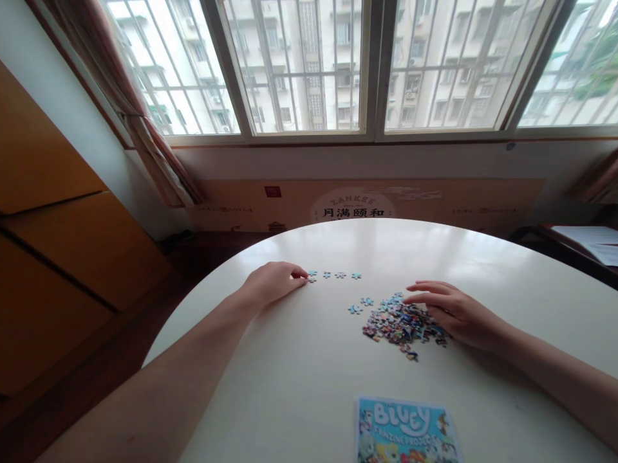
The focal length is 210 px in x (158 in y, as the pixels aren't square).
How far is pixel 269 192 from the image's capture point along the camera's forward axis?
4.801ft

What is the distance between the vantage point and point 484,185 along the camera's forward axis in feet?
3.87

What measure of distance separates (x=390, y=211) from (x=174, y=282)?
161.3 centimetres

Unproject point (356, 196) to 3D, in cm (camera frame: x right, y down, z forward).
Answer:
(32.0, -31.2, 134.3)

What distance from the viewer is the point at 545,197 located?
109.9 centimetres

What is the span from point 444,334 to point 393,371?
0.10m

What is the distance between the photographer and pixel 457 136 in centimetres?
108.0

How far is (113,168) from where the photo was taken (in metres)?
1.40

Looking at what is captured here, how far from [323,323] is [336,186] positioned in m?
1.17

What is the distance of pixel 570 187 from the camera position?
1008 mm

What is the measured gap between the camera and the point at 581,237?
2.840 ft

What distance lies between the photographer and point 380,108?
1.05 m

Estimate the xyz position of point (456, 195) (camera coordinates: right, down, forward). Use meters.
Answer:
(0.968, -0.313, 1.234)

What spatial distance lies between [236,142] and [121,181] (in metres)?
0.78

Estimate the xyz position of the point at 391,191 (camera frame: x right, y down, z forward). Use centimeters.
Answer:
(53.8, -34.5, 127.6)

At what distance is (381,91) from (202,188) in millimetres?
1335

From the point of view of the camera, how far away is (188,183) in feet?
4.69

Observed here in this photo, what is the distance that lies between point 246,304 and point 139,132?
1436mm
